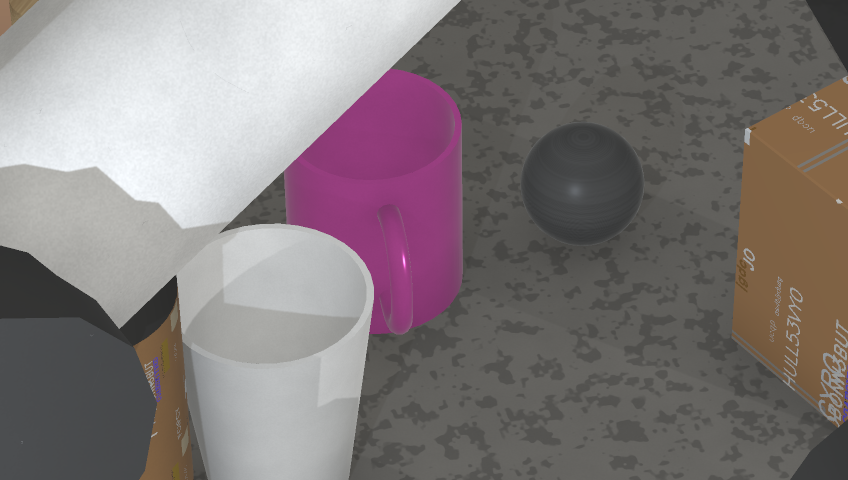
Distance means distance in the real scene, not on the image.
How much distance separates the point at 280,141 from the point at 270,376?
55.1cm

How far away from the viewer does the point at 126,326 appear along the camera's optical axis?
1339 millimetres

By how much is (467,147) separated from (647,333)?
0.154 meters

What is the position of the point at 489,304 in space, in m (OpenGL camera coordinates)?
(0.030, -0.030, -1.580)

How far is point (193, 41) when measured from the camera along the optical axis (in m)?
0.839

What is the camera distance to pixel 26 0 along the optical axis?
49.84 inches

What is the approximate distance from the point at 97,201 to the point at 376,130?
29.63 inches

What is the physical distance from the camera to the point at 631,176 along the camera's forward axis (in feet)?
5.180

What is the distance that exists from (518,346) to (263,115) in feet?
2.358

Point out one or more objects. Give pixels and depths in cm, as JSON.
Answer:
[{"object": "cup", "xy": [272, 321], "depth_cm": 148.9}]

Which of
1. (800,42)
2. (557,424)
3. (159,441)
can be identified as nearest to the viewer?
(159,441)

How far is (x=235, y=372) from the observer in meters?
1.403

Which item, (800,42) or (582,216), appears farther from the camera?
(800,42)

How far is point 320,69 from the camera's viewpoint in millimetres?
853

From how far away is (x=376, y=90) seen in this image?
157.0 cm

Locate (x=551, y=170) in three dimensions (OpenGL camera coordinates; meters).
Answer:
(0.058, 0.032, -1.574)

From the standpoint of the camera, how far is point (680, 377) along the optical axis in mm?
1543

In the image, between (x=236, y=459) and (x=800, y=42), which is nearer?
(x=236, y=459)
